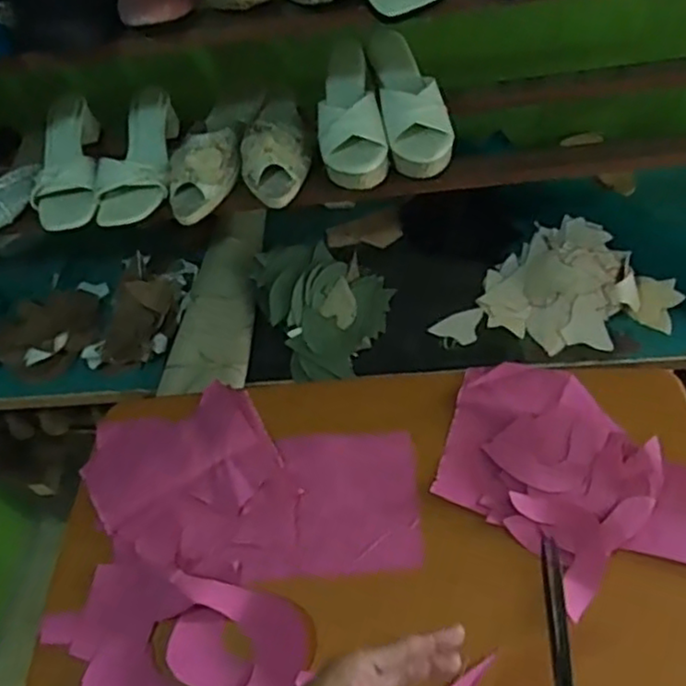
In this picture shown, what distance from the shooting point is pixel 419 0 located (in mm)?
668

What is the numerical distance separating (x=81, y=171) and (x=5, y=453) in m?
0.763

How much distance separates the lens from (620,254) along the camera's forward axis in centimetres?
98.3

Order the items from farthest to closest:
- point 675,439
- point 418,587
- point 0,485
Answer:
point 0,485 → point 675,439 → point 418,587

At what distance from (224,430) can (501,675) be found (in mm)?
418

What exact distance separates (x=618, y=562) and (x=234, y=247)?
2.263 feet

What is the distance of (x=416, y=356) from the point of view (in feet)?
3.296

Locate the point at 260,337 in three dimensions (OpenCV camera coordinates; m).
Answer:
(-0.124, -0.008, 1.033)

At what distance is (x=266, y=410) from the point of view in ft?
2.964

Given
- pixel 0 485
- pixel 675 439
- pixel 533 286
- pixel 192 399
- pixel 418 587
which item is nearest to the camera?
pixel 418 587

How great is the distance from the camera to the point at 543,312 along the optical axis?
1.002 metres

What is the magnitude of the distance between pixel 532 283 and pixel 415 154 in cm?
29.0

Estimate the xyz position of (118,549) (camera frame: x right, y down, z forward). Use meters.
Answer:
(-0.257, 0.236, 0.789)

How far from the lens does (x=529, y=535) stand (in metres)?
0.737

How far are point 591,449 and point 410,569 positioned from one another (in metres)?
0.242

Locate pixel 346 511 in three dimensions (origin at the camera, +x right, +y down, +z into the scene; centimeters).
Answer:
(0.4, 19.1, 78.1)

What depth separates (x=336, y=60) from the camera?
2.976ft

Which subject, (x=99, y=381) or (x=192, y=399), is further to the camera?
(x=99, y=381)

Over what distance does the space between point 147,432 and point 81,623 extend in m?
0.232

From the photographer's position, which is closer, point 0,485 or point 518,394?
point 518,394

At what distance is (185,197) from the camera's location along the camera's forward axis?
2.885 ft

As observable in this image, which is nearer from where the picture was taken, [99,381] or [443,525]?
[443,525]

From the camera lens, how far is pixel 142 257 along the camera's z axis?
1.146 m
